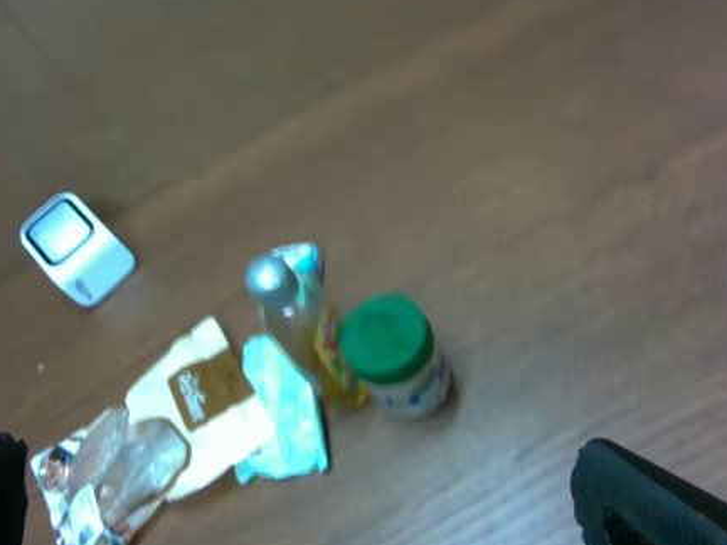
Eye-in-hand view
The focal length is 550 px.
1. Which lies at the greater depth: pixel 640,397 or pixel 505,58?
pixel 505,58
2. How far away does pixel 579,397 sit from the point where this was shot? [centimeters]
40.7 cm
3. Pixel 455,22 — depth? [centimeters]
74.0 cm
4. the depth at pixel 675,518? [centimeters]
7.4 cm
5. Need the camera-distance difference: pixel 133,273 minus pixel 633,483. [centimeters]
58.9 cm
